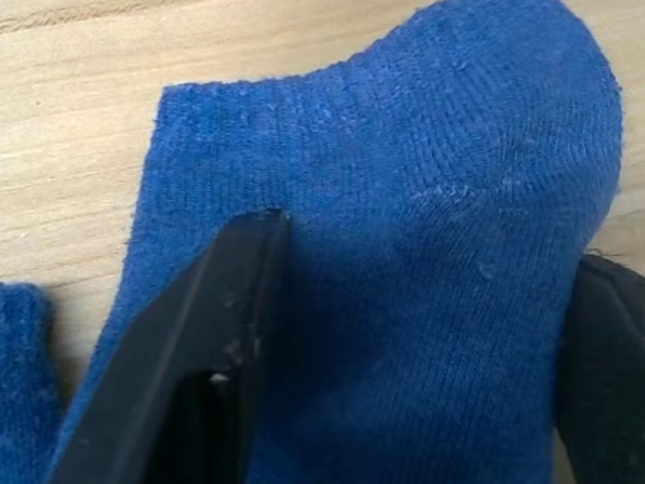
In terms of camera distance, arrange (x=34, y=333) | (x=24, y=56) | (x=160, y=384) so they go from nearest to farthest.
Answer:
(x=160, y=384)
(x=34, y=333)
(x=24, y=56)

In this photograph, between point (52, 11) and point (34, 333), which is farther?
point (52, 11)

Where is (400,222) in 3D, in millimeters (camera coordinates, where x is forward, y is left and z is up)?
(90, -12, 3)

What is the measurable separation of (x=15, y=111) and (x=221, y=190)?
2.55 inches

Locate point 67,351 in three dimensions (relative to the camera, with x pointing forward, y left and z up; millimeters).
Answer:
(108, 45, -19)

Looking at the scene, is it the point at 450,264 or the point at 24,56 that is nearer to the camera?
the point at 450,264

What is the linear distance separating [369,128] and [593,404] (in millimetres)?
58

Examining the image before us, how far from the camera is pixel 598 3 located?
0.478 ft

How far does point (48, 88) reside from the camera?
139 mm

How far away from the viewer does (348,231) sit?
3.68 inches

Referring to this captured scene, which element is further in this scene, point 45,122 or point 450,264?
point 45,122

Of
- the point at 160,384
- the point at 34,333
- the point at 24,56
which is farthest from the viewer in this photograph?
the point at 24,56

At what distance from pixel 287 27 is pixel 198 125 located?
55 millimetres

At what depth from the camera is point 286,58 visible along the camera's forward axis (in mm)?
145

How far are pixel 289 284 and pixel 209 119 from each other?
3.6 cm

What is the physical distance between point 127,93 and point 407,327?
0.092 meters

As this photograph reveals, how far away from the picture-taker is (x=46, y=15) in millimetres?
149

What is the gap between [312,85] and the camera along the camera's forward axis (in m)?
0.113

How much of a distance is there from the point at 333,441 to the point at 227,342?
0.095 feet

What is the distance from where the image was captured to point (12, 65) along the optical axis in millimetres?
142

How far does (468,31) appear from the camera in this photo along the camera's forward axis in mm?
104

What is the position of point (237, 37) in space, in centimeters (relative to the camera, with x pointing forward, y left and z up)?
(14.7, 2.1, 5.1)

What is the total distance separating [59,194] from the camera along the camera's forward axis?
0.125 m
